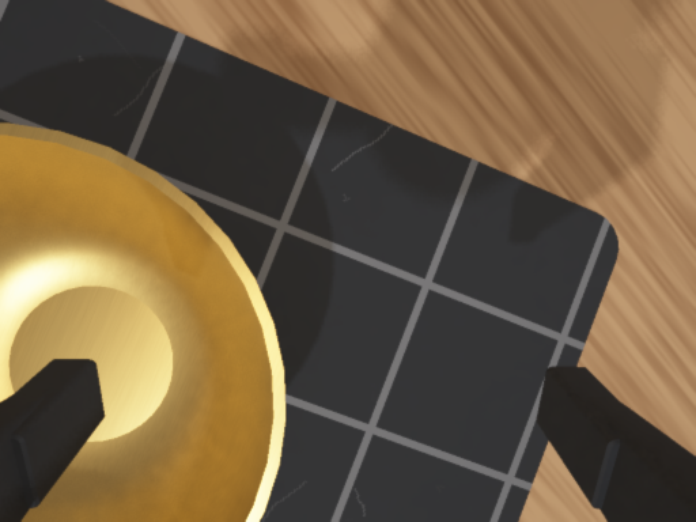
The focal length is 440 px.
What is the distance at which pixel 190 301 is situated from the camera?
0.15 meters

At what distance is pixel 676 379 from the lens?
0.18 metres

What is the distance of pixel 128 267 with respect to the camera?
6.08 inches

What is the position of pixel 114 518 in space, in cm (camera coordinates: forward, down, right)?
(14.4, 8.4, -7.6)

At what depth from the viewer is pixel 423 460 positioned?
0.17 meters

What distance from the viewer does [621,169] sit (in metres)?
0.18

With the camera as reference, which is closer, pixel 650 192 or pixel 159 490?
pixel 159 490

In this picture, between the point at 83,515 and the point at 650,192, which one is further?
the point at 650,192

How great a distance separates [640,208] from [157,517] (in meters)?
0.21

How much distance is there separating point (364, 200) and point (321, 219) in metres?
0.02

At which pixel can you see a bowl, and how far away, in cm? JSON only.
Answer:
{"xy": [142, 332], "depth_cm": 15.6}

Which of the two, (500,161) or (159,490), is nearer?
(159,490)

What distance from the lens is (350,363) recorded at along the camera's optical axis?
0.17m

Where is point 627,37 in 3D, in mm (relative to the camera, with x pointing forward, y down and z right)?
(178, -90, 113)

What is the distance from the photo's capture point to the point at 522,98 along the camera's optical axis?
0.17 m

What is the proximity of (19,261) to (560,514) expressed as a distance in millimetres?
222

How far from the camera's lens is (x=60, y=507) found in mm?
146

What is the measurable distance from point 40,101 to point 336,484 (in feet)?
0.58
